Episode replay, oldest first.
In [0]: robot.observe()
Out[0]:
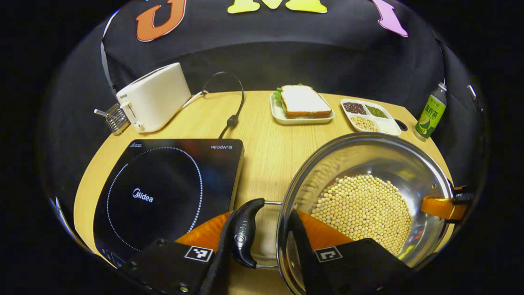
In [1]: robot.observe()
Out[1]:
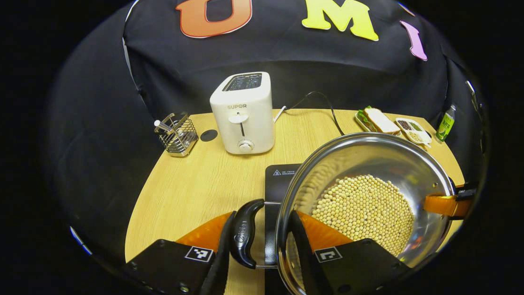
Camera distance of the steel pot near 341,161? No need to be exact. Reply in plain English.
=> That's 17cm.
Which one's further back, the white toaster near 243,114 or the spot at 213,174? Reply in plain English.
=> It would be the spot at 213,174.
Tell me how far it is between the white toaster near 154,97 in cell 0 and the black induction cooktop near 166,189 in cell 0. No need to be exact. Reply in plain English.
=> Just about 27cm.
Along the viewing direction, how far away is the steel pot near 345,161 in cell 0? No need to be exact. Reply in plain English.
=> Around 18cm.
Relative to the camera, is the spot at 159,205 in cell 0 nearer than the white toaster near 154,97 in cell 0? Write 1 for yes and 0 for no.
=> 1
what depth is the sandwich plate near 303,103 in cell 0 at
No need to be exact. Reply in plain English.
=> The depth is 31cm.
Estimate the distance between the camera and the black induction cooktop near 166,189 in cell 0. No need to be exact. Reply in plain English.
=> I'd say 16cm.
